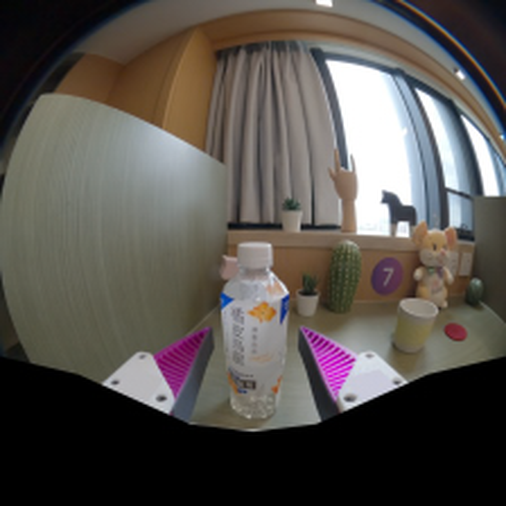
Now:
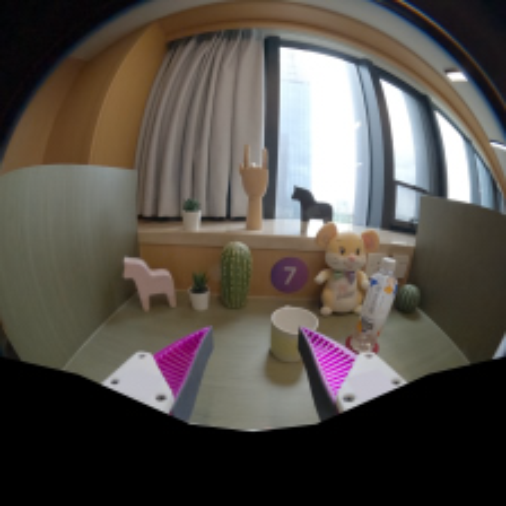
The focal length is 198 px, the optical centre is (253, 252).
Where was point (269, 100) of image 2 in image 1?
[332, 111]
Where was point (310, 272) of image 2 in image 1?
[405, 272]
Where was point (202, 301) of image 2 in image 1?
[310, 305]
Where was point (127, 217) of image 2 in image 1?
[219, 215]
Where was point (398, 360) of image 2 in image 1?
[478, 339]
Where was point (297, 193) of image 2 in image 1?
[386, 197]
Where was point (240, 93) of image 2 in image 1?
[308, 103]
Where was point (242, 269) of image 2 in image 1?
[355, 269]
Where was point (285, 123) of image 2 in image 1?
[348, 134]
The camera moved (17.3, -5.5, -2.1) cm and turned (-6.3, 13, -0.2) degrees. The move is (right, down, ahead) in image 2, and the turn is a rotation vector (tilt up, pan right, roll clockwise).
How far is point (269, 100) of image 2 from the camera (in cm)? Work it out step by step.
Same point in image 1: (332, 111)
Lens distortion: too large to triangulate
Depth by eye: about 86.1 cm
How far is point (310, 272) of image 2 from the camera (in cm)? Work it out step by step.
Same point in image 1: (405, 272)
Lens distortion: too large to triangulate
Depth by eye: about 59.1 cm
